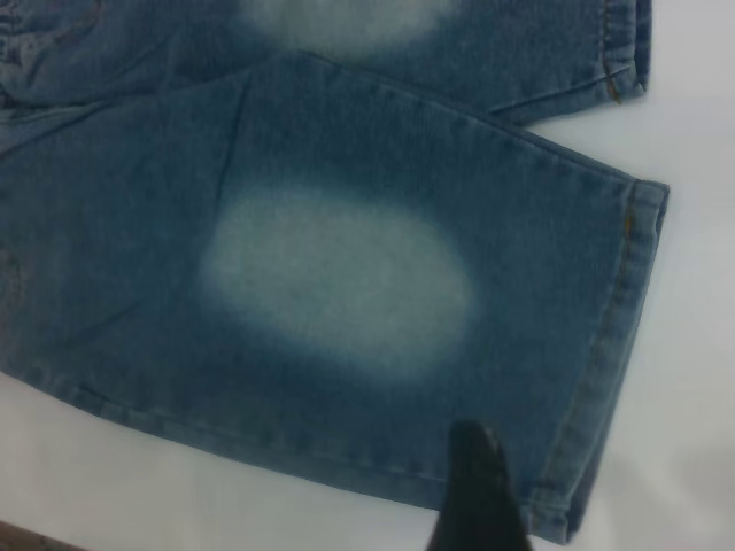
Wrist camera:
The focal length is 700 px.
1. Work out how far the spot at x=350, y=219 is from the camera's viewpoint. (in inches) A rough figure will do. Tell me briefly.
16 inches or so.
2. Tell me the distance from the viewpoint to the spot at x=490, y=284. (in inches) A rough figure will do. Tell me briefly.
Close to 15 inches.
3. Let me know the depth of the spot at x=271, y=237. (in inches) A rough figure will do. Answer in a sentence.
I'd say 16 inches.
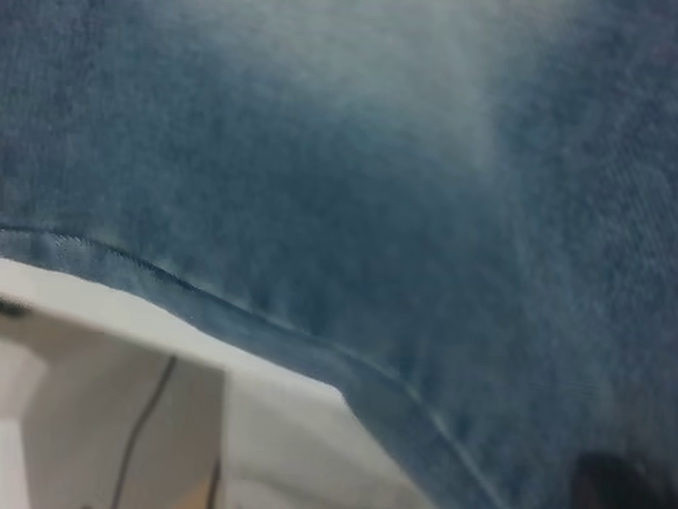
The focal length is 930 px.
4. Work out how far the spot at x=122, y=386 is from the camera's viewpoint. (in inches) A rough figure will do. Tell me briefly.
45 inches or so.
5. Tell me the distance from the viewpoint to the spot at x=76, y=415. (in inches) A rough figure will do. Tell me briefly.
Close to 43 inches.
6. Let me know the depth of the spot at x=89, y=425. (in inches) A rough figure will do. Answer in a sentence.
I'd say 44 inches.
